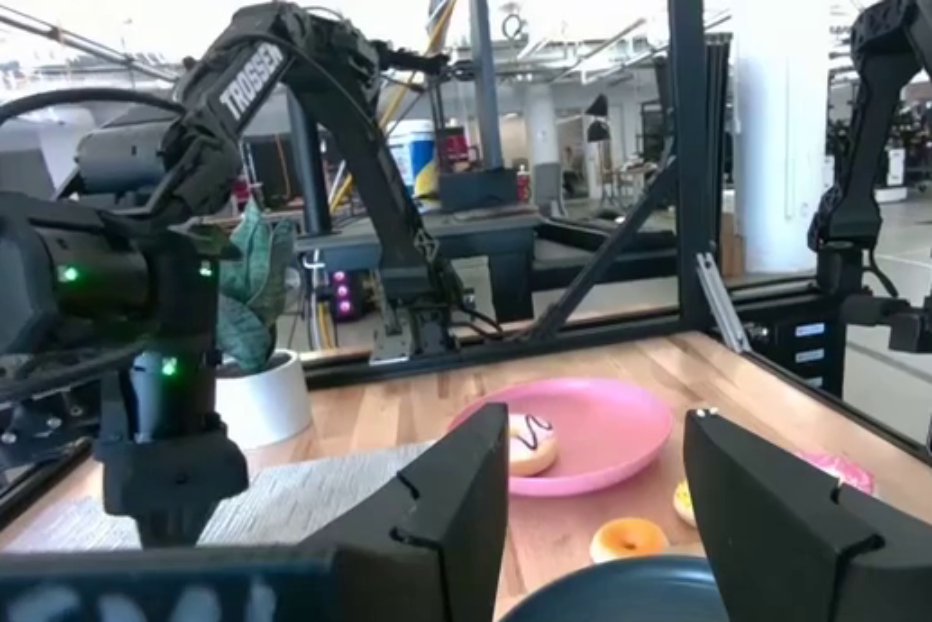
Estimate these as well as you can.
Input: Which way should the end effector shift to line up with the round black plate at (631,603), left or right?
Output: Right
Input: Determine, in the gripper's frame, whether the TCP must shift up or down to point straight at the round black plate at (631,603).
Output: Down
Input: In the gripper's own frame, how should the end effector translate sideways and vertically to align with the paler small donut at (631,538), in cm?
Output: Right: 3.9 cm, down: 19.2 cm
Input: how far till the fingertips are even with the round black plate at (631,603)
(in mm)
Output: About 138 mm
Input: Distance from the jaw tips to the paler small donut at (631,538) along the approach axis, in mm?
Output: About 203 mm
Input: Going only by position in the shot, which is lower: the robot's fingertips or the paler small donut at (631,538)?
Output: The paler small donut at (631,538)
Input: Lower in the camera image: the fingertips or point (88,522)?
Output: Point (88,522)
